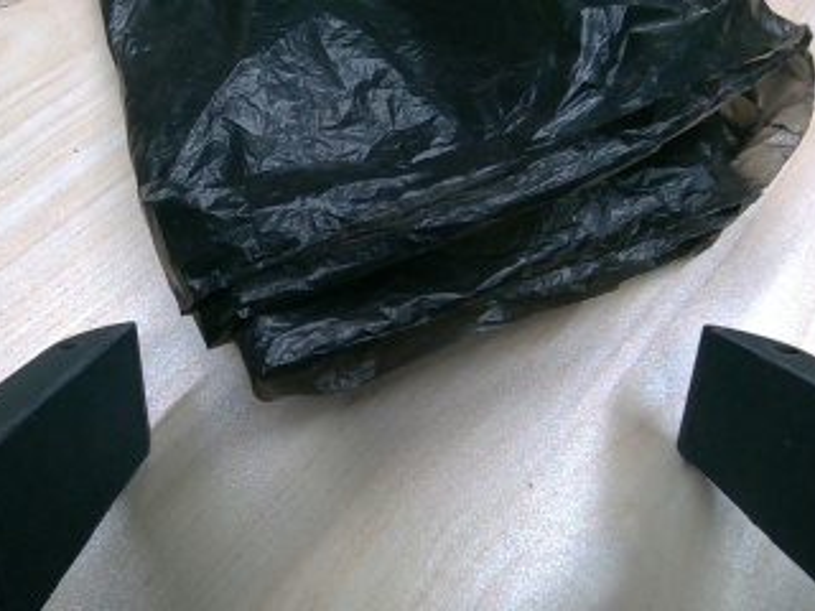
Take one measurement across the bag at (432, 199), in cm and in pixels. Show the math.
Physical size ≈ 10.8 cm
Endpoints: (141, 199), (755, 199)
Size in the image = 755 - 141 = 614 px
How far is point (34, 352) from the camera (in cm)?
10.5
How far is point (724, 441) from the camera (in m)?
0.079
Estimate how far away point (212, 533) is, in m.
0.092
